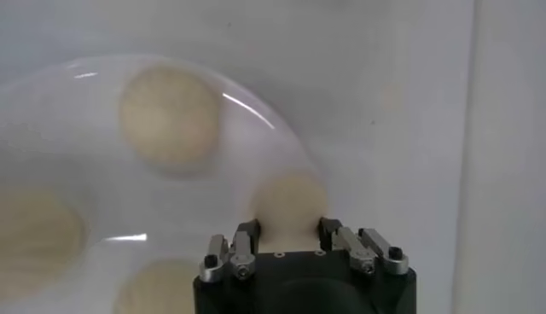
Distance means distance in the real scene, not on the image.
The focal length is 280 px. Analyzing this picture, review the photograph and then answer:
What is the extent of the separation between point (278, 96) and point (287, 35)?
0.070 m

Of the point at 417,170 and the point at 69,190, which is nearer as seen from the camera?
the point at 69,190

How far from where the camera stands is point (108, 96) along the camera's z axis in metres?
0.238

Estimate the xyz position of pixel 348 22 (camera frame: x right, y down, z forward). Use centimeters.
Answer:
(8.8, -16.9, 33.8)

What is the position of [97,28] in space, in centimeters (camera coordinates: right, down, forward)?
(-15.4, -11.6, 24.2)

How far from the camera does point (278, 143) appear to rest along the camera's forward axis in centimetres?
29.2

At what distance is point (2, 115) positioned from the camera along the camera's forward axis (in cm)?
24.1

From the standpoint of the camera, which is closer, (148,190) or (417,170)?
(148,190)

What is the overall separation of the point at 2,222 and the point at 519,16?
2.240ft

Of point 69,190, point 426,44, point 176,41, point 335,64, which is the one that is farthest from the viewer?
point 426,44

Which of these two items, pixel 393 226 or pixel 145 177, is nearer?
pixel 145 177

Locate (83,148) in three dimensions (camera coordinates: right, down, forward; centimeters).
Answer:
(-16.3, -1.2, 23.6)

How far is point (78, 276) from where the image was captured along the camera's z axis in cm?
23.3

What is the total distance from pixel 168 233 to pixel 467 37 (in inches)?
18.82

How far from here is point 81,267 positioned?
9.21 inches

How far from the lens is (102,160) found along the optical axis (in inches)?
9.52

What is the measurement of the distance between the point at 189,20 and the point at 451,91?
1.166 ft

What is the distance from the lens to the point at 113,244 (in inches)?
10.17

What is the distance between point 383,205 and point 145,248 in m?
0.271

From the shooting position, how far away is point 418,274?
0.362 meters

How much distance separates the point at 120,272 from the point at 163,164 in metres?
0.105

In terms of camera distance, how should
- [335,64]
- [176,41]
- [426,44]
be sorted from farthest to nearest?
1. [426,44]
2. [335,64]
3. [176,41]

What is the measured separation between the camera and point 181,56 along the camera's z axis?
0.265 m
